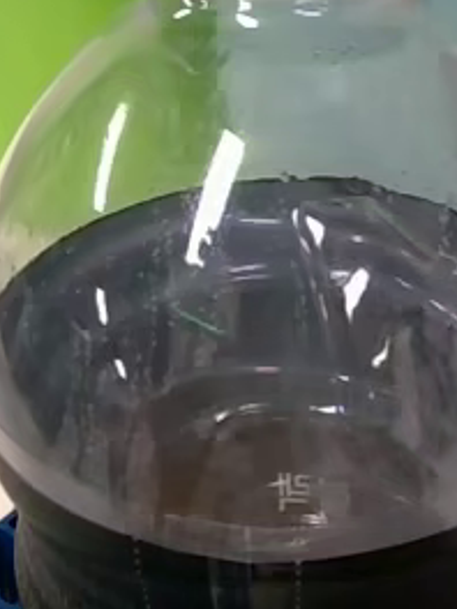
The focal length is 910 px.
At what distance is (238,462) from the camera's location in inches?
3.18

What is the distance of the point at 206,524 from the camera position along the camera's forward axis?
0.081m

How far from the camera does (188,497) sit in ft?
0.268

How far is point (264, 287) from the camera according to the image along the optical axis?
81 millimetres

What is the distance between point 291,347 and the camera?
81mm

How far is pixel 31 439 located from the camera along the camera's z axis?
0.089 meters

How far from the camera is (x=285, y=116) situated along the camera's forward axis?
8.1 centimetres

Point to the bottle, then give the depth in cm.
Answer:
(287, 407), 8.1 cm

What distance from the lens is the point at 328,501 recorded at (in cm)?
8.0
